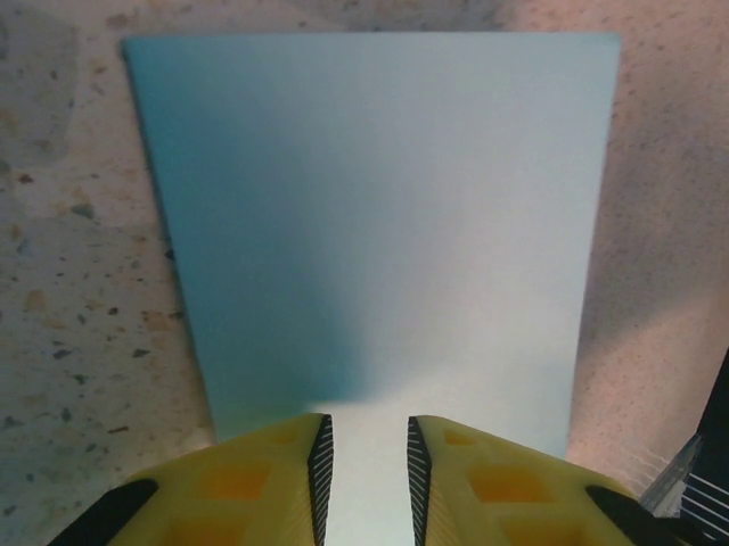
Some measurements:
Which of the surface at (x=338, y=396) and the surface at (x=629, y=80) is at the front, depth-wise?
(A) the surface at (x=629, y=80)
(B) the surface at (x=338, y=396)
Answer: B
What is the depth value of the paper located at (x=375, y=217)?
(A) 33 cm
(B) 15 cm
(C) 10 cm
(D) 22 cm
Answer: C
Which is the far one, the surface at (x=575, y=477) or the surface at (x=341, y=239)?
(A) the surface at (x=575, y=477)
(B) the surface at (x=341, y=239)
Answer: B
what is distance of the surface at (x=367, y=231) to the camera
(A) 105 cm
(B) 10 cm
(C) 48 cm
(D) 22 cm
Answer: B
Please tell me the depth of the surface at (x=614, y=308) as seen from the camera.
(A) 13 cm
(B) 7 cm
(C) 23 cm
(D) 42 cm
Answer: C
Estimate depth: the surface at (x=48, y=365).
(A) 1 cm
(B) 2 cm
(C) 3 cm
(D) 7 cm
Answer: D
